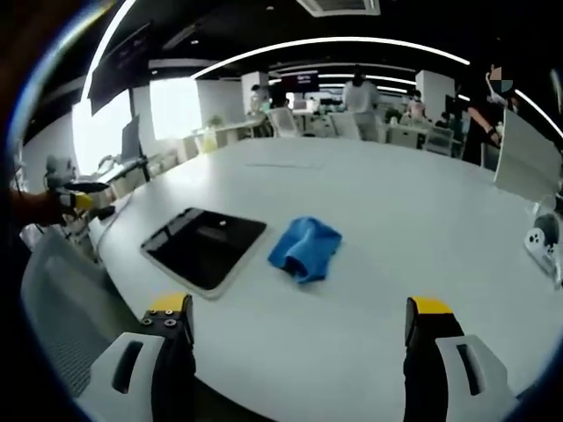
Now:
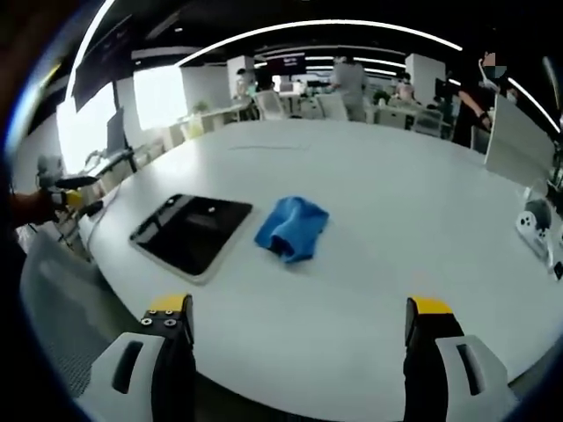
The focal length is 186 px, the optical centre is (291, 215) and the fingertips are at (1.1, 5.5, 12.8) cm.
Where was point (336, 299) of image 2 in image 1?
[346, 319]
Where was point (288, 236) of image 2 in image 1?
[301, 256]
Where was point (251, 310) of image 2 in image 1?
[262, 327]
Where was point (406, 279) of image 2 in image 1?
[414, 293]
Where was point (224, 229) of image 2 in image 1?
[236, 243]
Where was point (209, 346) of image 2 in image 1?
[216, 359]
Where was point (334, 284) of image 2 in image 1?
[345, 305]
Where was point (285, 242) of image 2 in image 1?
[299, 262]
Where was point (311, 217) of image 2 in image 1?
[324, 238]
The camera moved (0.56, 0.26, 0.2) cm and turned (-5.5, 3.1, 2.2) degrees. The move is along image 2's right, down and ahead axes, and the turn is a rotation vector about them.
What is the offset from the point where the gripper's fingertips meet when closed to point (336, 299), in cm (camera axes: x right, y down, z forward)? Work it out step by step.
Same point in image 1: (346, 319)
Lens distortion: too large to triangulate
Depth ~ 17.6 cm
Right of the camera ~ 4.7 cm
Down from the camera ~ 8.7 cm
From the fingertips = (right, down, depth) - fingertips = (4.7, 8.7, 17.6) - (1.1, 5.5, 12.8) = (3.6, 3.2, 4.8) cm
If I closed now, would that point be between the fingertips? no
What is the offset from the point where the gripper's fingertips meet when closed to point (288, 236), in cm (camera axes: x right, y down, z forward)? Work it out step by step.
Same point in image 1: (301, 256)
Lens distortion: small
With the camera's turn undone = (301, 256) rotated by (5.5, -3.1, -2.2) degrees = (292, 237)
Disparity in x = 292 - 288 = 4 px, too small to triangulate
Depth ~ 20.9 cm
Right of the camera = (x - centre x) * depth / focal length = (288 - 291) * 20.9 / 186 = -0.3 cm
Down from the camera = (y - centre y) * depth / focal length = (236 - 215) * 20.9 / 186 = 2.4 cm
From the fingertips = (right, down, depth) - fingertips = (-0.3, 2.4, 20.9) - (1.1, 5.5, 12.8) = (-1.4, -3.1, 8.1) cm
If I closed now, would that point be between the fingertips? no
